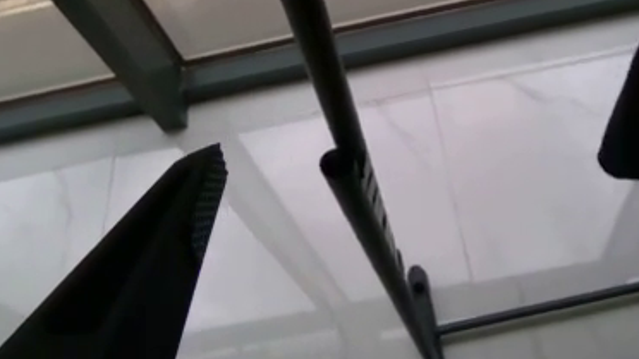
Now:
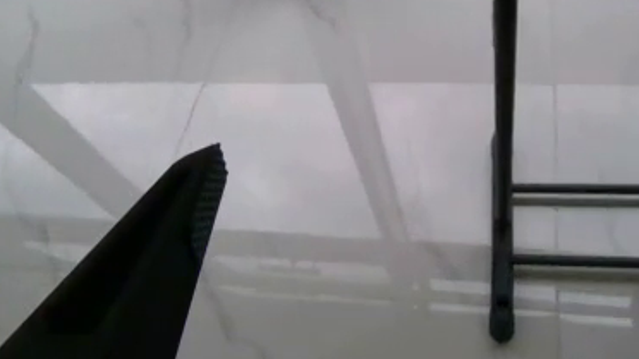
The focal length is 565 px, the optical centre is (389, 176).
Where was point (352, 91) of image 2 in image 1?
[257, 250]
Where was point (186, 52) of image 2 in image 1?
[68, 237]
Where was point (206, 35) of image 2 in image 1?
[87, 212]
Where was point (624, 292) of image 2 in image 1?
out of view
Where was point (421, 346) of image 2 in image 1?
out of view
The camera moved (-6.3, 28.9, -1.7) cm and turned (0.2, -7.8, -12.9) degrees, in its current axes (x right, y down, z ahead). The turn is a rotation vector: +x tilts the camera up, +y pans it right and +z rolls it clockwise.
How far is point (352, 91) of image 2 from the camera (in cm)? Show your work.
Match in image 1: (257, 250)
Lens distortion: small
Without the rotation = (257, 250) rotated by (-0.2, 7.8, 12.9) degrees = (322, 228)
Disparity in y = 228 − 91 = 137 px
Pixels from centre = 228 − 176 = 52 px
Depth = (focal length × move down − pixels from centre × move ahead) ÷ disparity = (565 × 28.9 − 52 × (-1.7)) ÷ 137 = (16328.5 − (-88.4)) ÷ 137 = 16416.9 ÷ 137 = 119.8 cm
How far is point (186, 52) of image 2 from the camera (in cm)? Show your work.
Match in image 1: (68, 237)
Lens distortion: small
Without the rotation = (68, 237) rotated by (-0.2, 7.8, 12.9) degrees = (157, 175)
Disparity in y = 175 − 52 = 123 px
Pixels from centre = 175 − 176 = -1 px
Depth = (focal length × move down − pixels from centre × move ahead) ÷ disparity = (565 × 28.9 − (-1) × (-1.7)) ÷ 123 = (16328.5 − 1.7) ÷ 123 = 16326.8 ÷ 123 = 132.7 cm
